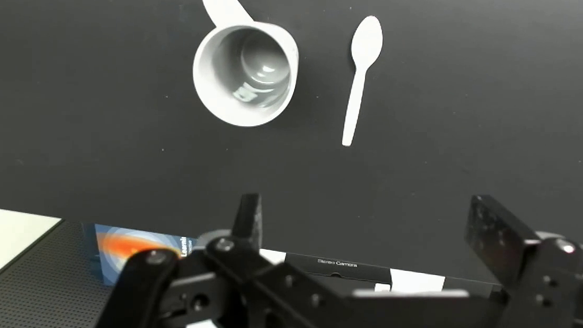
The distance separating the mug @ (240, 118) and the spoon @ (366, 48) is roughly 17 cm.
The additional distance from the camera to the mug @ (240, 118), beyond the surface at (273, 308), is 25 cm.
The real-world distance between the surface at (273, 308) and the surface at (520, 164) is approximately 46 cm.
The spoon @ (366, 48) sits 42 cm from the camera.
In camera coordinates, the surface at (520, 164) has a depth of 46 cm.
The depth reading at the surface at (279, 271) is 10 cm.
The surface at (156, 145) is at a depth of 49 cm.
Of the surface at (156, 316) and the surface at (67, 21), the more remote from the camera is the surface at (67, 21).
